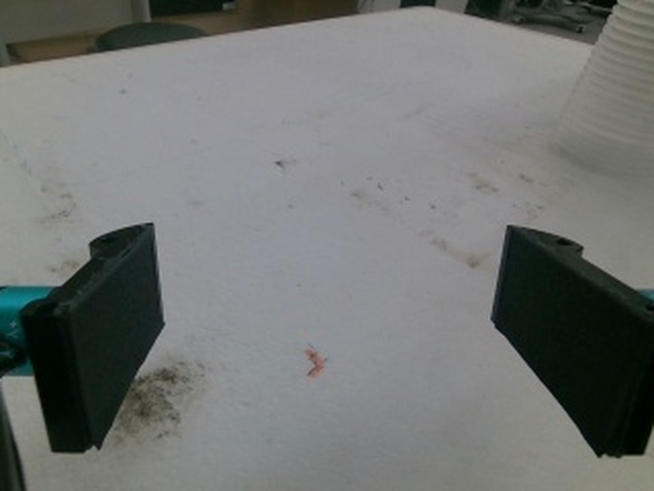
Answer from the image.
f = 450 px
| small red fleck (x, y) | (315,363) |
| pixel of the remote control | No remote control in view. |
